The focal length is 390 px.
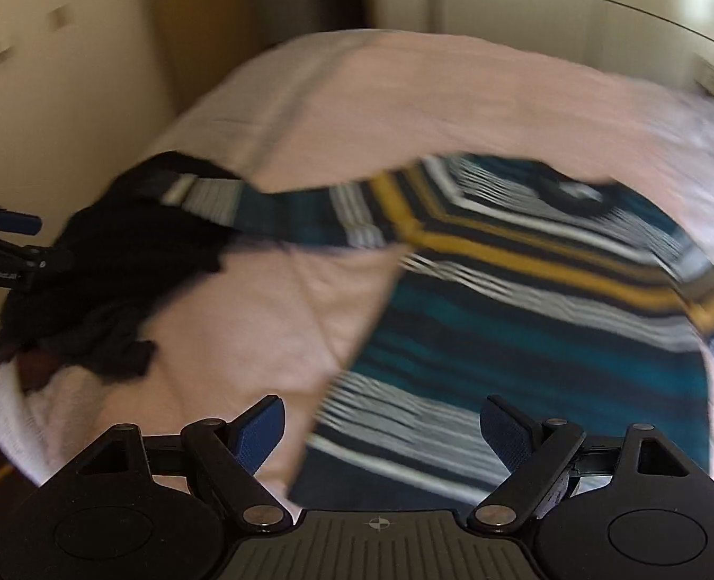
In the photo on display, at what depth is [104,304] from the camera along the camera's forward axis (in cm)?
41.9

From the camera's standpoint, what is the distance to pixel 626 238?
485 millimetres

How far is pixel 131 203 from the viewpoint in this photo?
49.9cm

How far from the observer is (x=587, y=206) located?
531 millimetres

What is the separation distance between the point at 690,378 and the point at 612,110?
73.0 centimetres

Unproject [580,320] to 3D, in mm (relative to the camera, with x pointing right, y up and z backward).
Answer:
(256, -32, -403)

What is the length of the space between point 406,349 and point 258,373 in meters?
0.156

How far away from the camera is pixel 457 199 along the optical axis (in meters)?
0.549

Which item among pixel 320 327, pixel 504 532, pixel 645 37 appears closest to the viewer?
pixel 504 532

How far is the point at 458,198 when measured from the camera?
21.70 inches

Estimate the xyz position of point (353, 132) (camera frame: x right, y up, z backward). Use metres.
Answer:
(-0.011, 0.297, -0.705)

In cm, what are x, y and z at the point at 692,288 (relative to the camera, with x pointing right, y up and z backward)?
(48.1, 1.0, -42.0)

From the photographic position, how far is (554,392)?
1.146 feet

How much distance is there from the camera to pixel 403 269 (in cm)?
47.3

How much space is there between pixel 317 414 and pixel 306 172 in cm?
40.9

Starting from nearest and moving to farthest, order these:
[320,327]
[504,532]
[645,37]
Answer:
[504,532], [320,327], [645,37]

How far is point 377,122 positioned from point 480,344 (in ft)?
1.680

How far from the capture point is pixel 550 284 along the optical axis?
0.440 meters

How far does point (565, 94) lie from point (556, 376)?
0.790 m

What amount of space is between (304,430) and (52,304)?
36.3 centimetres

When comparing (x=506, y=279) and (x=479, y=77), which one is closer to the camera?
(x=506, y=279)

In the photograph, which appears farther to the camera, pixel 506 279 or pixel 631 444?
pixel 506 279

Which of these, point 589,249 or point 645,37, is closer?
point 589,249
